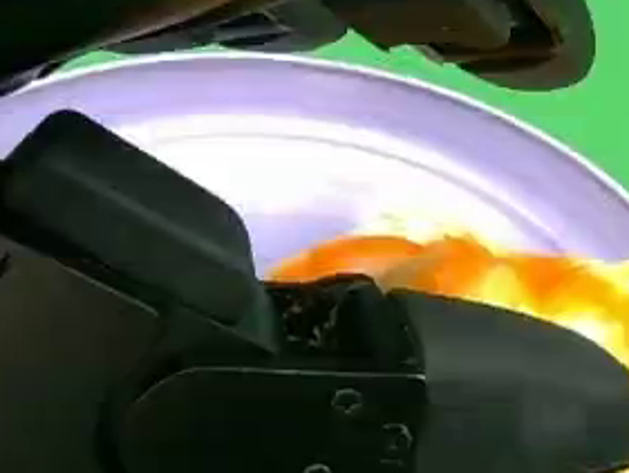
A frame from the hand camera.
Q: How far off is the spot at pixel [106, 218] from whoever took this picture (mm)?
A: It's about 89 mm away.
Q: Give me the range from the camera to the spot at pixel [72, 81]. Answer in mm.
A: Looks like 248 mm.
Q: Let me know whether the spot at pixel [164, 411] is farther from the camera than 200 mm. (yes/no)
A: no
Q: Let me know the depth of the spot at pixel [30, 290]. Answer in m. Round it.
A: I'd estimate 0.08 m.
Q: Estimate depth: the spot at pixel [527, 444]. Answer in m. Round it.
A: Roughly 0.10 m.
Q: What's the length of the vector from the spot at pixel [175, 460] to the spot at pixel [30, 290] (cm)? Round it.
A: Just about 2 cm.
